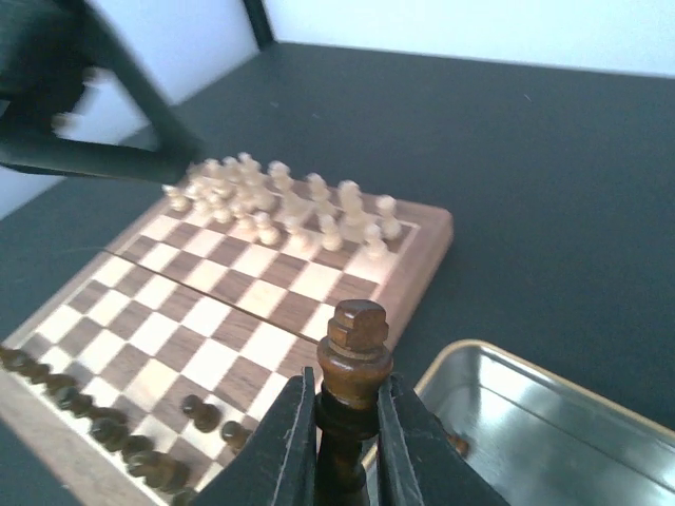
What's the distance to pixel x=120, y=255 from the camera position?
0.381 meters
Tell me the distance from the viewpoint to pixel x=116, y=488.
0.234 meters
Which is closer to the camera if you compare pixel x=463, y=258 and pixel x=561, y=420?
Pixel x=561, y=420
